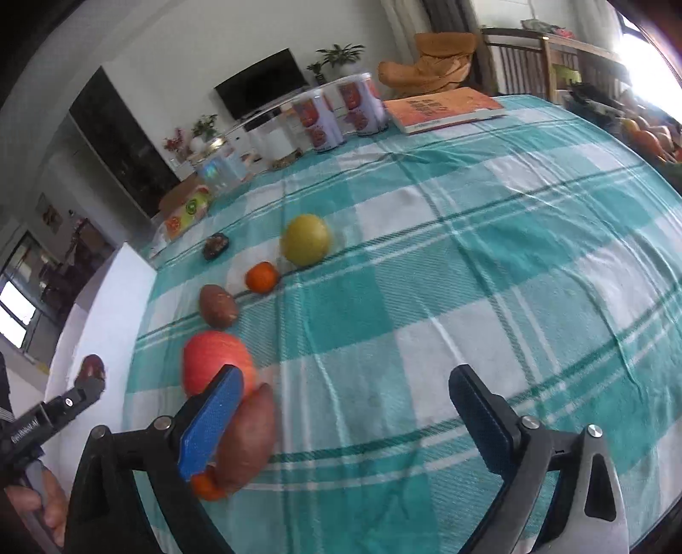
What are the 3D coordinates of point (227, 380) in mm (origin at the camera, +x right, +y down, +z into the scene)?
(-49, 37, 98)

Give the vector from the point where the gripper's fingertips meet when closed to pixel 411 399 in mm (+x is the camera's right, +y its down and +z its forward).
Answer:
(42, 32, 27)

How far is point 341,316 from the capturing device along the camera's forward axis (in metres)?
0.21

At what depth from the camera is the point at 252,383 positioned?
0.18 m

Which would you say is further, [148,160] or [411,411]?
[148,160]

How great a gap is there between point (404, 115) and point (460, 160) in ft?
0.57

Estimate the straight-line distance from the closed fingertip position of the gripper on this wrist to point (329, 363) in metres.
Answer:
0.07

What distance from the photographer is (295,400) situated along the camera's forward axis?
18.3 cm

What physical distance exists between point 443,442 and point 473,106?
49.9 centimetres

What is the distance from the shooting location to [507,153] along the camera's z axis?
0.26 meters

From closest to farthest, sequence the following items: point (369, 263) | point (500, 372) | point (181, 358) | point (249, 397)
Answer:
1. point (500, 372)
2. point (249, 397)
3. point (369, 263)
4. point (181, 358)

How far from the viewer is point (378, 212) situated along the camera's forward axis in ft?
0.91

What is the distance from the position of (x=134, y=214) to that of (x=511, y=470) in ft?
16.05

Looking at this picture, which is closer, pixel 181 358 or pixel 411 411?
pixel 411 411

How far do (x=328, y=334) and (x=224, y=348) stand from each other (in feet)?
0.27

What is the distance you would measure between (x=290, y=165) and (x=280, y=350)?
38.7 cm

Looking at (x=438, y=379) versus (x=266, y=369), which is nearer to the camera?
(x=438, y=379)

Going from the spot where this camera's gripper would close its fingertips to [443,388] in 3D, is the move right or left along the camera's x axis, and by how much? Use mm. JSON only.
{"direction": "right", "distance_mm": 62}

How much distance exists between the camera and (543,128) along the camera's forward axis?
27.5cm

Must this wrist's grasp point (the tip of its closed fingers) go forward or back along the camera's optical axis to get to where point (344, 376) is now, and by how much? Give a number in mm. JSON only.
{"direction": "forward", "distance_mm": 53}

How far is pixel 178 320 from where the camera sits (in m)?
0.30

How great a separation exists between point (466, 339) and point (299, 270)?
17.2cm

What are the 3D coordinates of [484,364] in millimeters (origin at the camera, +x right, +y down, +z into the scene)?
(91, 46, 151)

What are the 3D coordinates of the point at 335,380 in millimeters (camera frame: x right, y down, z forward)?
(-7, 63, 183)

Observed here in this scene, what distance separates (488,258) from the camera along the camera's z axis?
0.637 feet

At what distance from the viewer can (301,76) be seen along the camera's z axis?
193.5cm

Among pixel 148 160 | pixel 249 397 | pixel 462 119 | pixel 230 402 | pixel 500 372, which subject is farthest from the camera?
pixel 148 160
